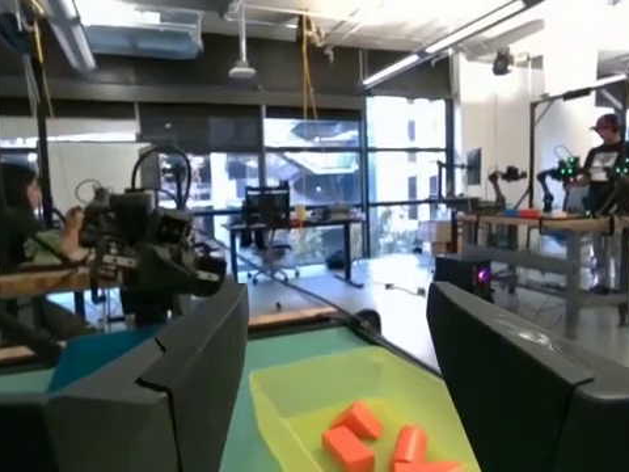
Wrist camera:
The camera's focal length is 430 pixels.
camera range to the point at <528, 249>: 3.81 m
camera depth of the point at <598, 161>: 3.41 m
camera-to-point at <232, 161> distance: 5.03 m
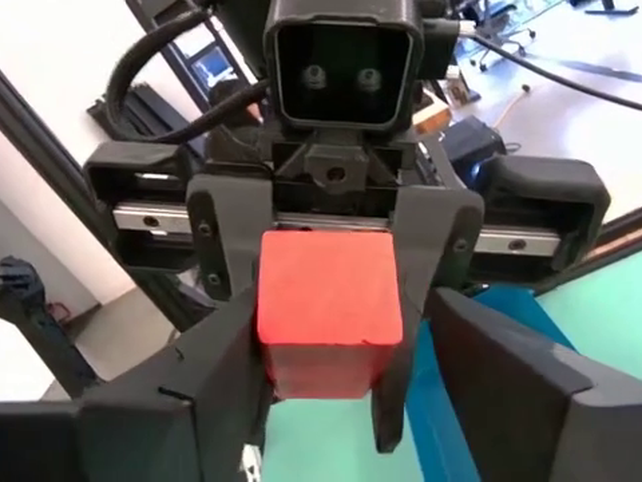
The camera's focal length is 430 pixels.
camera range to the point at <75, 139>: 3.94 m
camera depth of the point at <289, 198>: 0.16 m
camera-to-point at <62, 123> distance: 3.86 m
